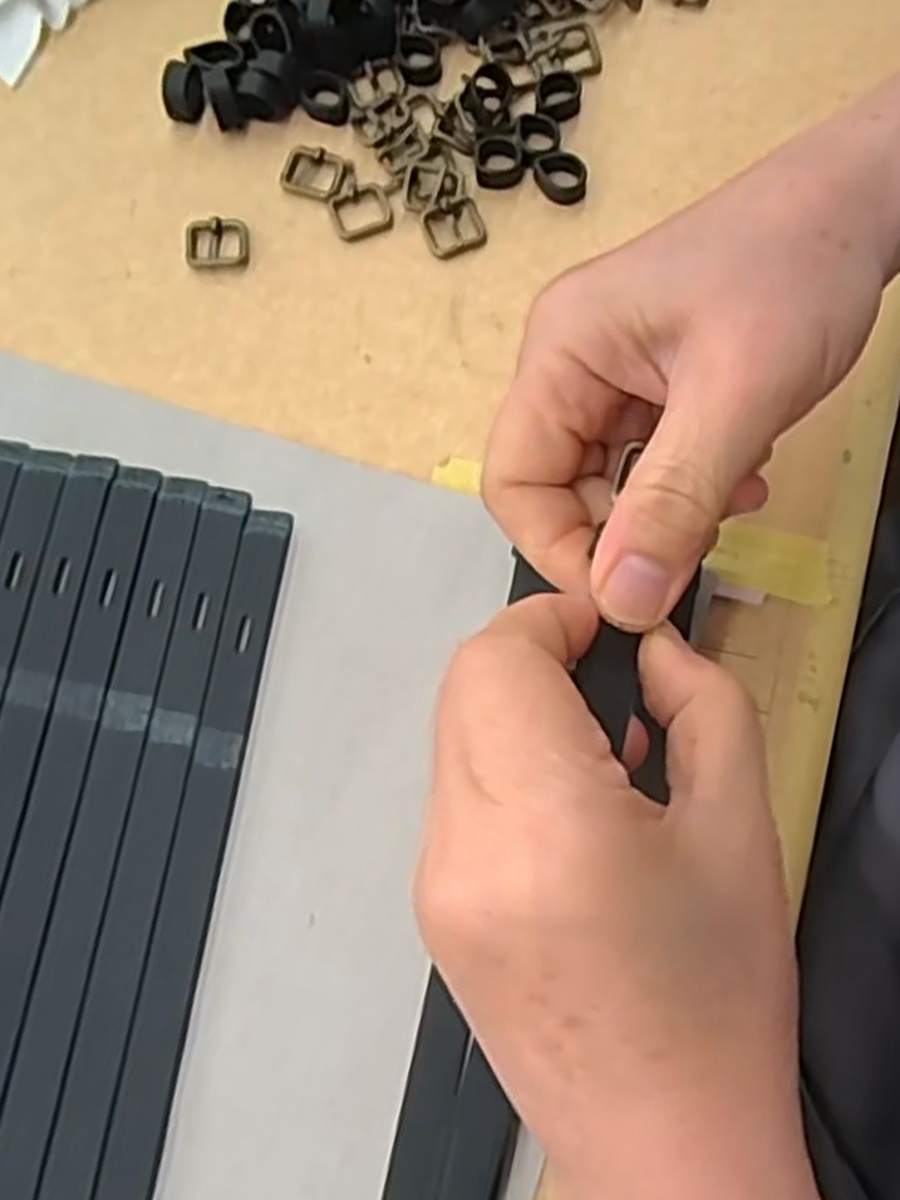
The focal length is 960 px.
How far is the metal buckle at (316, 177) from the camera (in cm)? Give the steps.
Opposite edges: (286, 161), (342, 188)
Physical size: about 2.4 cm
Size in the image = sqrt((342 - 286)^2 + (188 - 161)^2) = 62 px
Depth = focal length * physical size / size in the image = 960 * 2.4 / 62 = 37.2 cm
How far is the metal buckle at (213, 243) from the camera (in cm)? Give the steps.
Opposite edges: (184, 244), (250, 244)
Physical size: about 2.5 cm
Size in the image = 250 - 184 = 66 px
Depth = focal length * physical size / size in the image = 960 * 2.5 / 66 = 36.4 cm
